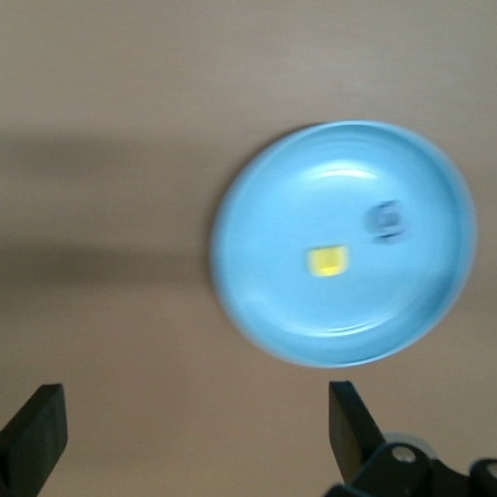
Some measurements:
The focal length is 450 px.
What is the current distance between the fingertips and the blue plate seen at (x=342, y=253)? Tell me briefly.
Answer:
About 22.0 cm from the blue plate seen at (x=342, y=253).
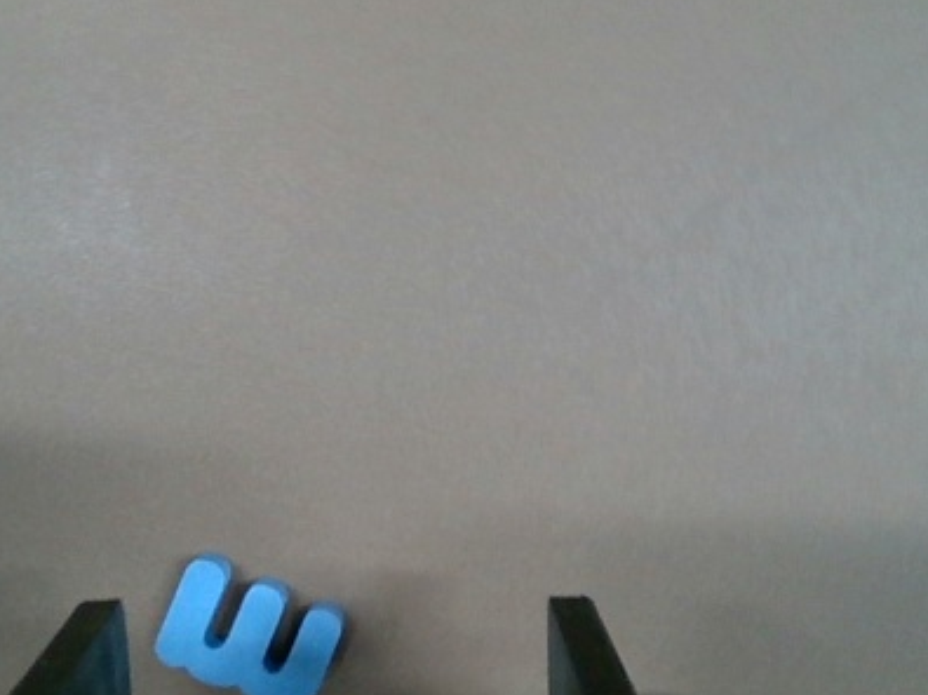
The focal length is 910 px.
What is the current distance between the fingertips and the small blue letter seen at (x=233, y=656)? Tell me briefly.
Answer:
About 4.4 cm from the small blue letter seen at (x=233, y=656).
